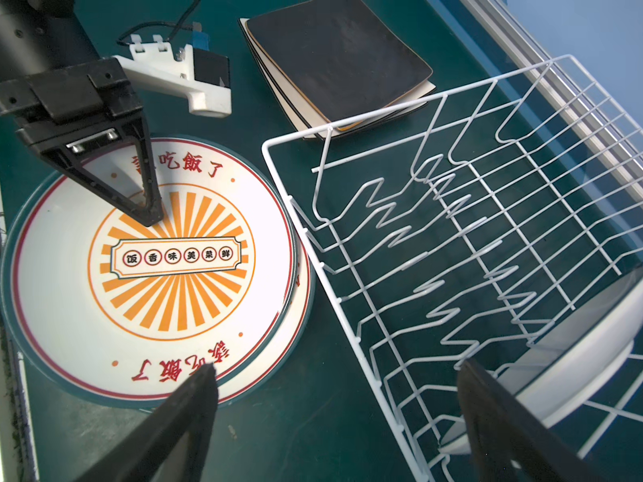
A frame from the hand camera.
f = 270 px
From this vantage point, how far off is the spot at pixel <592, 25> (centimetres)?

The depth is 34.9 centimetres.

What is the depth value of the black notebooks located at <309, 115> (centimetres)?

I'd say 32.9 centimetres.

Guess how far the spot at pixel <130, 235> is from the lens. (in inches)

Estimated at 9.2 inches.

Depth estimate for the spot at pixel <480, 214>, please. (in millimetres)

Looks like 344 millimetres.

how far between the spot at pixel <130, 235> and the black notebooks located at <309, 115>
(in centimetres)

22.5 centimetres

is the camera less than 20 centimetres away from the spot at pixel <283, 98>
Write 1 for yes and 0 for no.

0

